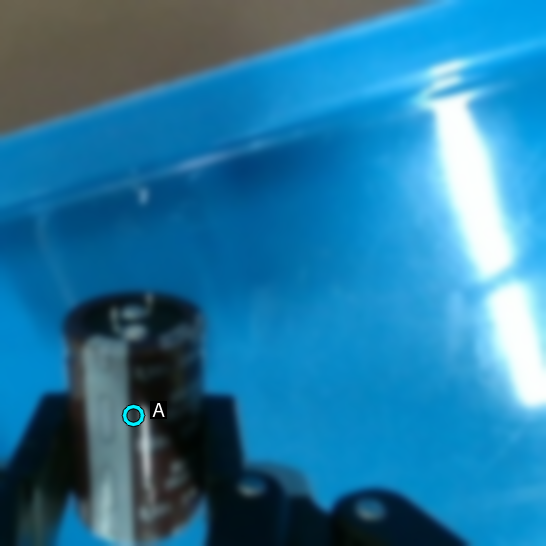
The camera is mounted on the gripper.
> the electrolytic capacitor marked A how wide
1.0 inches
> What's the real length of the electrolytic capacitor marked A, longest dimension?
2.0 inches
